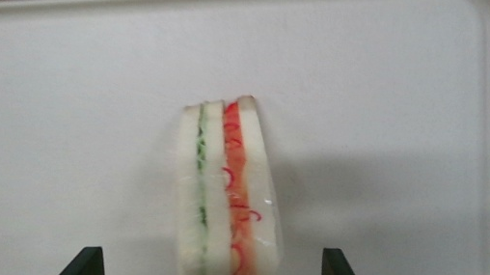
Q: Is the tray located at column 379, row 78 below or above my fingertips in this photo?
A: In the photo, the tray located at column 379, row 78 is above the fingertips.
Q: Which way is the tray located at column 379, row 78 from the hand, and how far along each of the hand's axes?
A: Go 0.101 meters right, 0.074 meters up and 0.093 meters forward.
